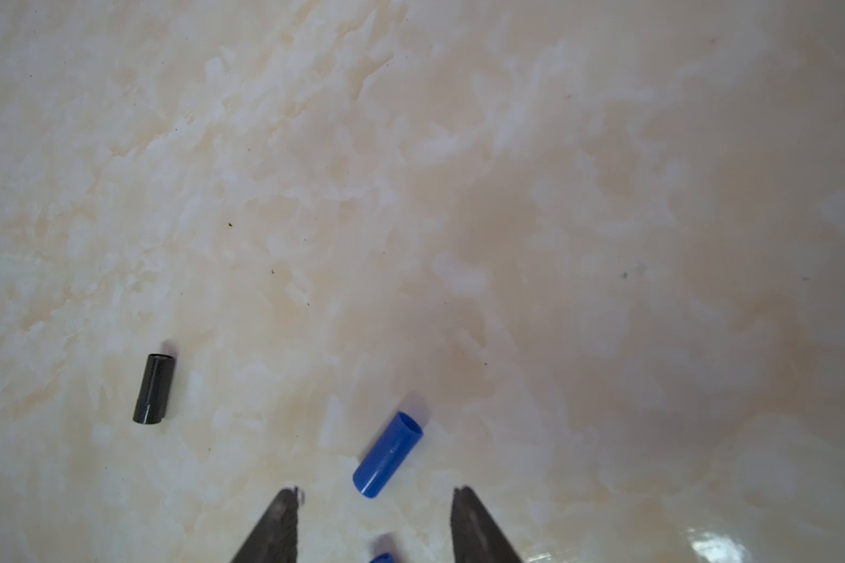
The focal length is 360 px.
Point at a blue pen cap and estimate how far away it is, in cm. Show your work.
Location: (402, 432)
Opposite edges: (359, 490), (413, 419)
Span in pixels = sqrt((413 - 359)^2 + (490 - 419)^2) = 89 px
True span: about 3.7 cm
Depth = focal length * true span / span in pixels = 360 * 3.7 / 89 = 15.0 cm
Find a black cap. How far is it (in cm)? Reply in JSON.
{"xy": [156, 384], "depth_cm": 19.7}
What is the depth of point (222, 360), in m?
0.196
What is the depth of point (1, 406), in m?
0.254
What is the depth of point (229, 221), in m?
0.203
